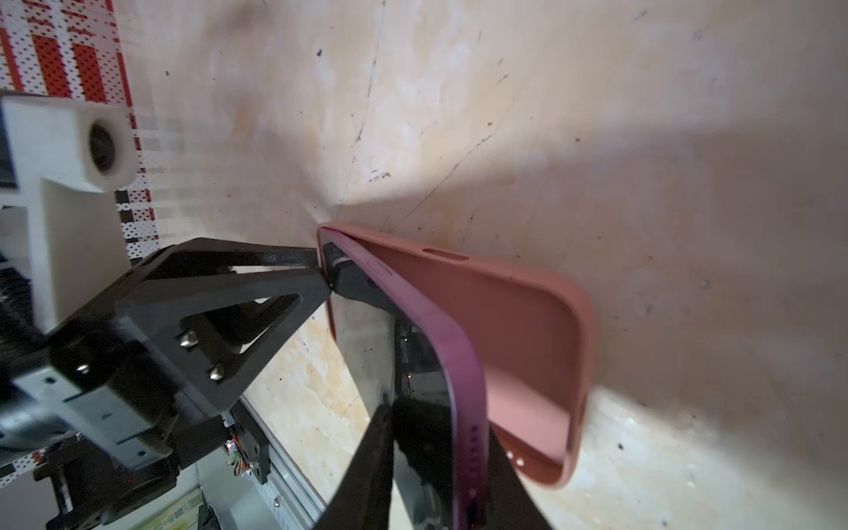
In this image, is the pink phone case at (472,468) less than 0.02 meters from the tips of the fingers? True or false?
false
